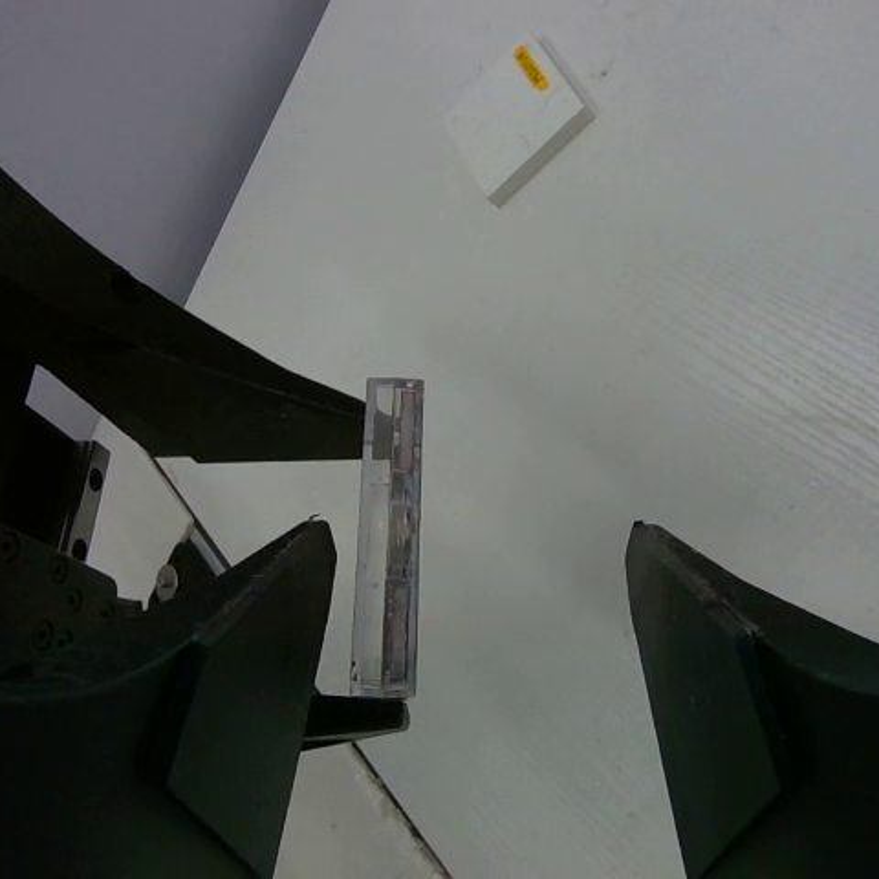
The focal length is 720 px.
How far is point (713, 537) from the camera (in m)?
0.334
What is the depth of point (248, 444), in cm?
19.6
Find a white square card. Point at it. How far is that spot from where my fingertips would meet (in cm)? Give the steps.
Where the fingertips would meet: at (477, 537), depth ≈ 14.9 cm
White square card: at (522, 118), depth ≈ 42.4 cm
Forward = object depth − fingertip depth = 42.4 − 14.9 = 27.5 cm
Right of the fingertips ≈ 2.7 cm
Down from the fingertips ≈ -20.9 cm
Distance = √(forward² + right² + down²) = √(27.5² + 2.7² + (-20.9)²) = 34.6 cm
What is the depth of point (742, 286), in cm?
34.2
